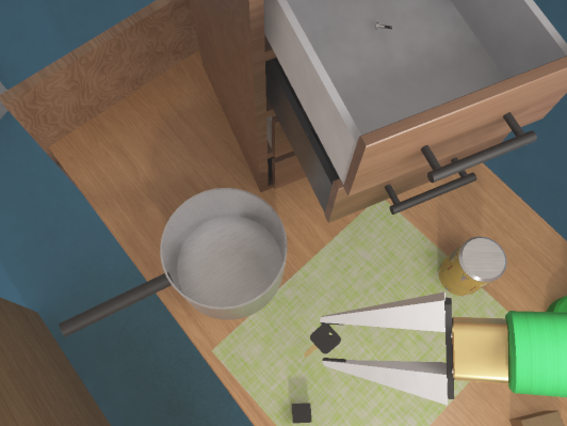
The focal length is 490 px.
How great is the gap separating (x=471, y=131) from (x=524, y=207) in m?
0.52

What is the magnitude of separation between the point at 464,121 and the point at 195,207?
0.49 m

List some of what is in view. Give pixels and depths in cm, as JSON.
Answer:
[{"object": "block", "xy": [302, 412], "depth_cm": 76.5}, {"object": "can", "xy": [472, 266], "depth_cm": 77.4}, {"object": "pot", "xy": [212, 258], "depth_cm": 88.0}]

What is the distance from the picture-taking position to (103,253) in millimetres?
1565

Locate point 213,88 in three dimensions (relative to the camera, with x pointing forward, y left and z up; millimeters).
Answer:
(1006, 142, 252)

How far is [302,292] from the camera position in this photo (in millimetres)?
865

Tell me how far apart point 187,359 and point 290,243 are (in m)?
0.73

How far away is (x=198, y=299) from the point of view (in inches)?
33.55

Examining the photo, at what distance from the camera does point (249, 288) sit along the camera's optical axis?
0.86 metres

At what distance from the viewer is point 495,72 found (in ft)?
1.87

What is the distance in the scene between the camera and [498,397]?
0.81 metres

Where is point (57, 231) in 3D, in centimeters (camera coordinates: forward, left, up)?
(159.0, 73.9, -5.9)

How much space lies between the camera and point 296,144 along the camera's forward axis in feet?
2.11

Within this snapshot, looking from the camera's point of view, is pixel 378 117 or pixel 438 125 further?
pixel 378 117

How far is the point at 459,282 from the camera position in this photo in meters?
0.81

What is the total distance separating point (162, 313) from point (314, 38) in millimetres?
1123
